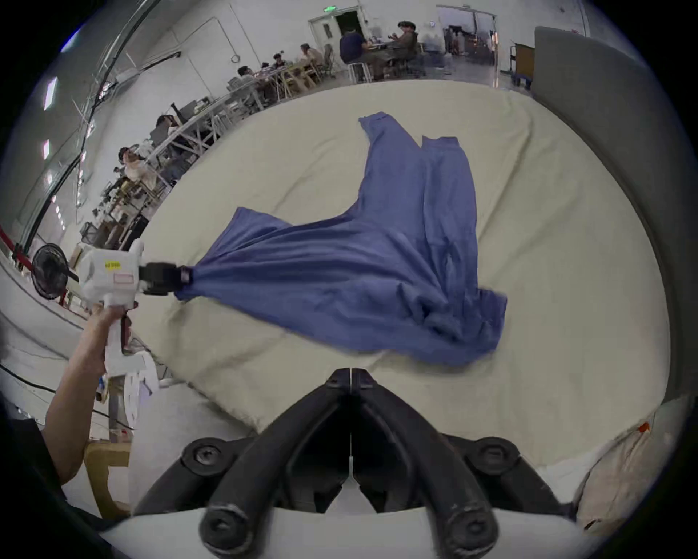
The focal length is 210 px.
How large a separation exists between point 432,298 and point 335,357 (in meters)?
0.14

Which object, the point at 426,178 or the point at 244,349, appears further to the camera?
the point at 426,178

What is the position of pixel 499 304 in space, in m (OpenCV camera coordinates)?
(0.179, 0.029, 0.203)

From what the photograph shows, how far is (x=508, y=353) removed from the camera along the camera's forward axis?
0.18 metres

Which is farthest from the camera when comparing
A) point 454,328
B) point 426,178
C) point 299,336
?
point 426,178

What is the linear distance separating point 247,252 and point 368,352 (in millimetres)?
258

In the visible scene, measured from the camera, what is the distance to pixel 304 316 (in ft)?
0.88

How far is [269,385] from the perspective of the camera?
24.2 centimetres

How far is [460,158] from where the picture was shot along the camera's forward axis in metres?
0.34

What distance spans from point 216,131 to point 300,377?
1.66 metres

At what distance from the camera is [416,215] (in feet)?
0.97

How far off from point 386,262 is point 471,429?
9.20 inches

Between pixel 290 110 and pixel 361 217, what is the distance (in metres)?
0.99

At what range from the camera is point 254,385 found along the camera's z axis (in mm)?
245

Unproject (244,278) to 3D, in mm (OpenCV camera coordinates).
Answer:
(-177, -2, 322)

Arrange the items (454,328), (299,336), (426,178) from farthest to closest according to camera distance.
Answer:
(426,178) → (299,336) → (454,328)

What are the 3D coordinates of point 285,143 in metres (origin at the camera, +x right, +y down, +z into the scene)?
(-0.210, -0.448, 0.566)

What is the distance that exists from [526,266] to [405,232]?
0.19 m

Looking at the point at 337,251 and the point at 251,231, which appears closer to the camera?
the point at 337,251

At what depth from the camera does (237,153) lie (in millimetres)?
679

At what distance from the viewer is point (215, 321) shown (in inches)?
11.96

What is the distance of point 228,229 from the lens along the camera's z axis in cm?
40.9

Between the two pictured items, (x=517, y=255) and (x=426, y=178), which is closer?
(x=517, y=255)
